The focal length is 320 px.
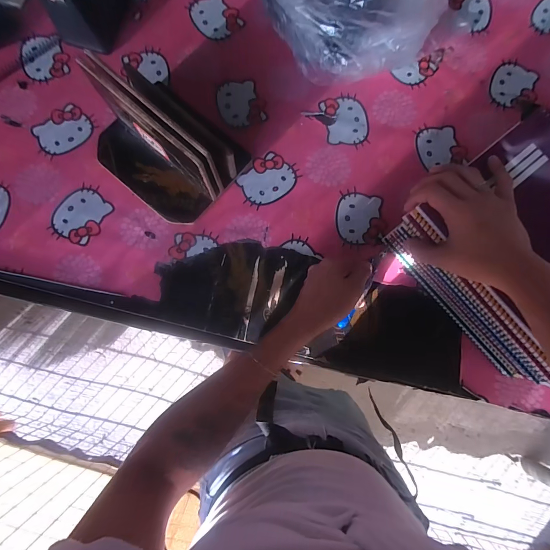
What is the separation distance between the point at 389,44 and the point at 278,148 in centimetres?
20.4

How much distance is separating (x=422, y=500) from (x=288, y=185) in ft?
4.642

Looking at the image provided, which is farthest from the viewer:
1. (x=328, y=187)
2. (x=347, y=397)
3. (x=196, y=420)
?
(x=347, y=397)

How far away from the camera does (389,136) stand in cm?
50.0

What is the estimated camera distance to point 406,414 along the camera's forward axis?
1.282m

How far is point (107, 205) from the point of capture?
0.480 metres

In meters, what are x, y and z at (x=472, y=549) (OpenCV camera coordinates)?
(0.716, 0.998, 1.169)

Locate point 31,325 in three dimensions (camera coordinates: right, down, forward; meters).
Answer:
(-1.017, 0.209, 1.342)

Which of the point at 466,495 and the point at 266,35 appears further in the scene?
the point at 466,495

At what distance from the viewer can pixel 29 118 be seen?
503 mm

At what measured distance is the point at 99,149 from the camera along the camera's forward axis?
0.490m

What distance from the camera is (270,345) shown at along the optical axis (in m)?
0.353

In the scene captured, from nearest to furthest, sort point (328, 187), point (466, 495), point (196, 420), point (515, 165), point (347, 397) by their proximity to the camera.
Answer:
point (196, 420)
point (515, 165)
point (328, 187)
point (347, 397)
point (466, 495)

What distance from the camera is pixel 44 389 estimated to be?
1.317 metres

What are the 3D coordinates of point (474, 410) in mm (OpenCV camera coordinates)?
(812, 552, 1312)

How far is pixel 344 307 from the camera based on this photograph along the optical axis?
0.372 m

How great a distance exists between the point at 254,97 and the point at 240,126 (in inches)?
2.11

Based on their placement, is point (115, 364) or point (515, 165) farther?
point (115, 364)

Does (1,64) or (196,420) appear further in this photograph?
(1,64)

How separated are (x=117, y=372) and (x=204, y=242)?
1112 mm

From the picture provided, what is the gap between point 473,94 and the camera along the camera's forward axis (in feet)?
1.686

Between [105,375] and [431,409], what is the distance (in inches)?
52.60

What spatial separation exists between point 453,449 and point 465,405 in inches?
7.03
